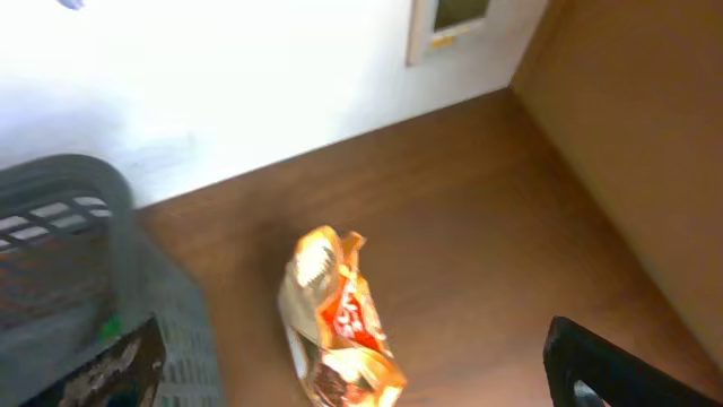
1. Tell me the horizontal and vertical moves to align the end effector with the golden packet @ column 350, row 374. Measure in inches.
left by 0.3 and down by 8.2
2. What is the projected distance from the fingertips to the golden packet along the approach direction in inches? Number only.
6.5
